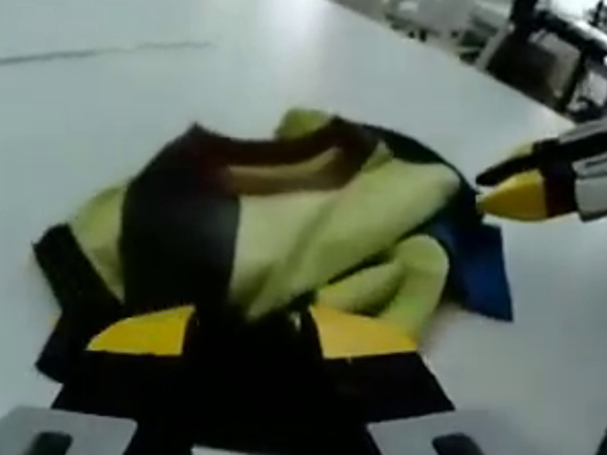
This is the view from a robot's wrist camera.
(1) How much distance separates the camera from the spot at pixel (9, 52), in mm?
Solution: 376 millimeters.
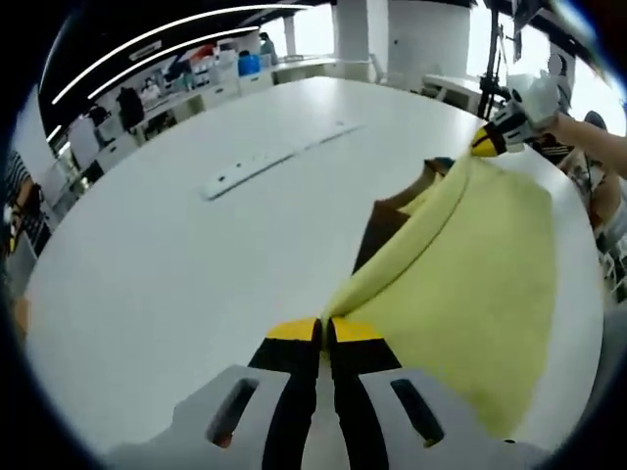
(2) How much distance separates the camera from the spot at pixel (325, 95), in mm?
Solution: 501 millimeters.
